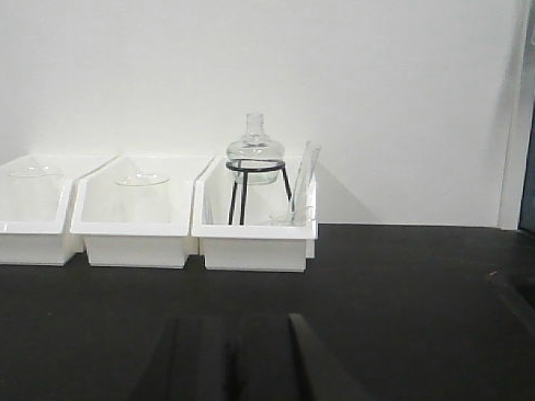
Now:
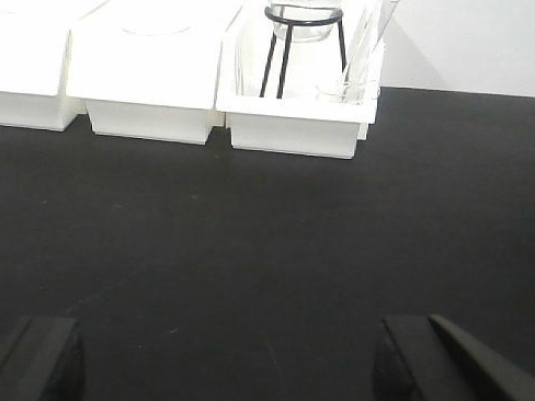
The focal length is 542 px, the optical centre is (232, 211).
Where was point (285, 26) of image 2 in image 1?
[242, 174]
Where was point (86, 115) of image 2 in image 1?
[83, 252]
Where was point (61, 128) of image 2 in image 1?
[62, 263]
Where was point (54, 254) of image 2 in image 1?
[59, 348]
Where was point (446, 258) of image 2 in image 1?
[380, 333]
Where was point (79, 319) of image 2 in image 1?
[82, 390]
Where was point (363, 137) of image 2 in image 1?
[311, 256]
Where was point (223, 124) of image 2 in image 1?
[197, 250]
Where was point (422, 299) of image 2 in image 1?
[361, 361]
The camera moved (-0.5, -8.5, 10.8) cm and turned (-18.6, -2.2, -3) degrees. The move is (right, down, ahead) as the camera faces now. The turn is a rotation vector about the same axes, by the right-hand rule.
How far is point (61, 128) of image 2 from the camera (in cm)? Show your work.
Match in image 1: (62, 263)
Lens distortion: small
Corrected for the turn = (62, 263) rotated by (18.6, 2.2, 3) degrees = (83, 76)
Disparity in y = 76 - 128 = -52 px
Pixels from centre = 76 - 211 = -135 px
Depth = (focal length · move down - pixels from centre · move ahead) / disparity = (542 · (-8.5) - (-135) · 10.8) / (-52) = (-4607 - (-1458)) / (-52) = -3149 / (-52) = 60.6 cm
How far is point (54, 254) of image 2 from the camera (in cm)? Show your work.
Match in image 1: (59, 348)
Lens distortion: small
Corrected for the turn = (59, 348) rotated by (18.6, 2.2, 3) degrees = (84, 160)
Disparity in y = 160 - 254 = -94 px
Pixels from centre = 160 - 211 = -51 px
Depth = (focal length · move down - pixels from centre · move ahead) / disparity = (542 · (-8.5) - (-51) · 10.8) / (-94) = (-4607 - (-550.8)) / (-94) = -4056.2 / (-94) = 43.2 cm
